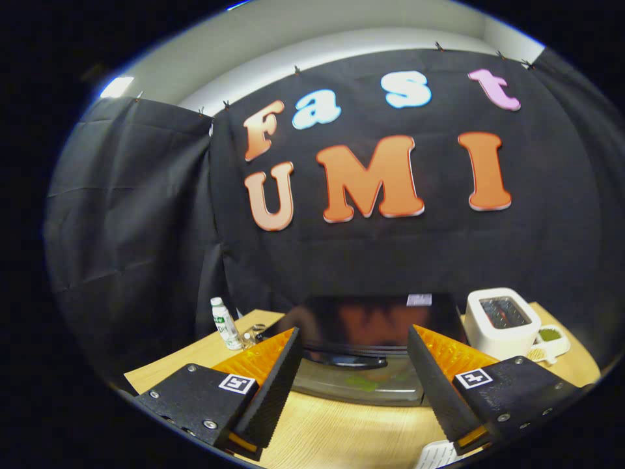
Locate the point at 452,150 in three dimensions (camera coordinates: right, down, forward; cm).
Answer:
(42.7, -31.9, 51.9)

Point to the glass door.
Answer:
(357, 387)

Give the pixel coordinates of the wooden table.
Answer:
(344, 433)

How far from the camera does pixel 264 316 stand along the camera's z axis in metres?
0.76

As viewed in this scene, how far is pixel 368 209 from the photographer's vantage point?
676 millimetres

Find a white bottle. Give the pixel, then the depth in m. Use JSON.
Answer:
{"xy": [225, 322], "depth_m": 0.510}

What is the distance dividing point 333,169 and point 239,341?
0.71 meters

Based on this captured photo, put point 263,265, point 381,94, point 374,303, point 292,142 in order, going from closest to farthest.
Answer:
point 374,303 < point 381,94 < point 292,142 < point 263,265

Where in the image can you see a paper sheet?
(438,454)

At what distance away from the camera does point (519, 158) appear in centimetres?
39.5

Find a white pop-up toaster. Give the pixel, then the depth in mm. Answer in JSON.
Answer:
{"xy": [503, 322], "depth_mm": 214}

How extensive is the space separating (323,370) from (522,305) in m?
0.39

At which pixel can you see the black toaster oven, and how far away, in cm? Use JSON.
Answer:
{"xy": [357, 316], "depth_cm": 34.1}

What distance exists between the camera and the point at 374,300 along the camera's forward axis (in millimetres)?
393

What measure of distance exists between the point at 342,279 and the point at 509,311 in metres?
0.57

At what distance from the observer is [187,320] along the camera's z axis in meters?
0.90

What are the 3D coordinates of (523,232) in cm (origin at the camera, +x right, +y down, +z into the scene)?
(64.8, -1.6, 41.8)

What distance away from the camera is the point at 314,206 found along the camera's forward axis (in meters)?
0.78

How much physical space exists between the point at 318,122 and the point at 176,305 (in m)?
1.16

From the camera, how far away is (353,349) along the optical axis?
0.24m

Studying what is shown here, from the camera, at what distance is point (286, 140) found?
834 mm

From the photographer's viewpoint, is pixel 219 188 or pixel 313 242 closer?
pixel 313 242

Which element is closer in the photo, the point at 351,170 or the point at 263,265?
the point at 351,170
